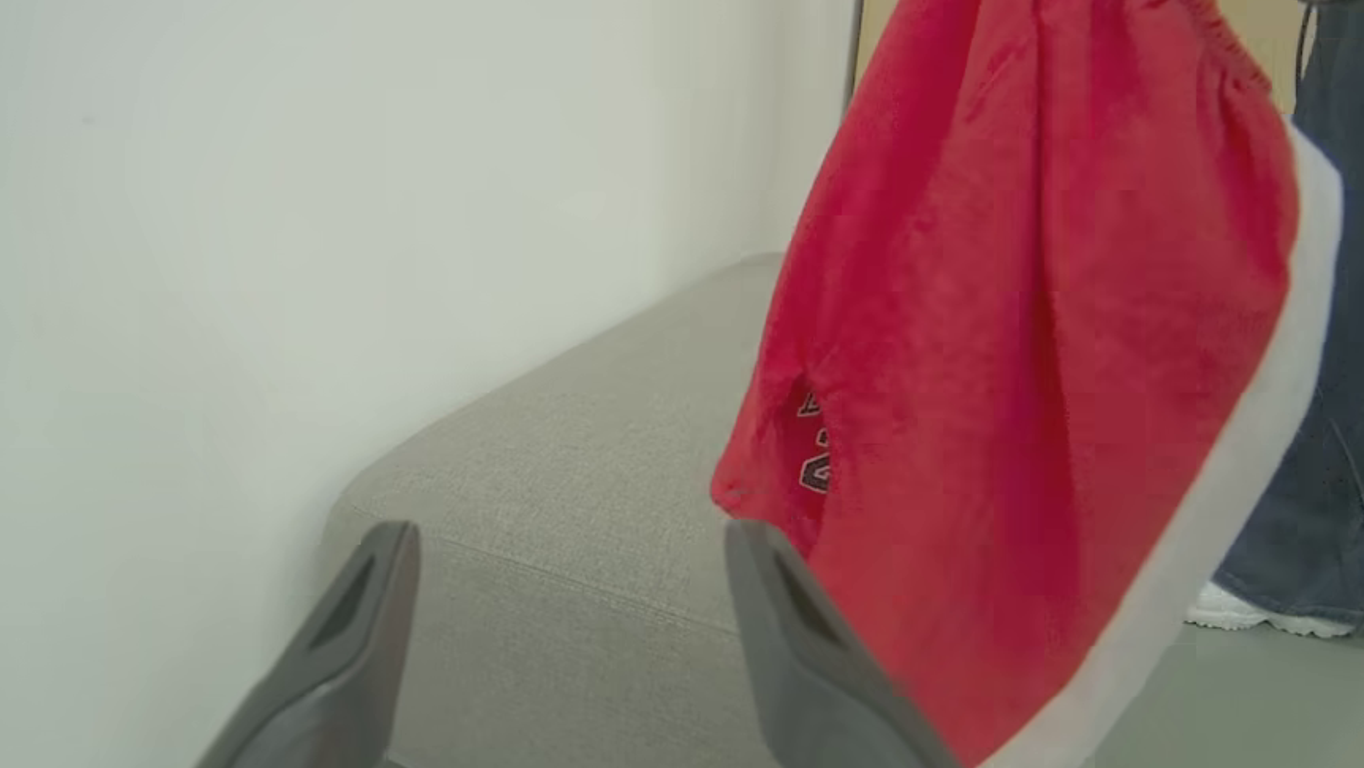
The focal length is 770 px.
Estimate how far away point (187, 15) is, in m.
0.455
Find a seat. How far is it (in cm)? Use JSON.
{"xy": [589, 439], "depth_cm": 58.9}
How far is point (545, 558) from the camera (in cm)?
49.6
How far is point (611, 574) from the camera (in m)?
0.475
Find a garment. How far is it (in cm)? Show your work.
Position in the image: (1030, 360)
Opposite edges: (798, 227), (1292, 438)
Apparent span = √((1292 - 798)² + (438 - 227)²) = 537 px
Actual span ≈ 16.5 cm
Distance from the camera = focal length × actual span / apparent span = 770 × 16.5 / 537 = 23.7 cm
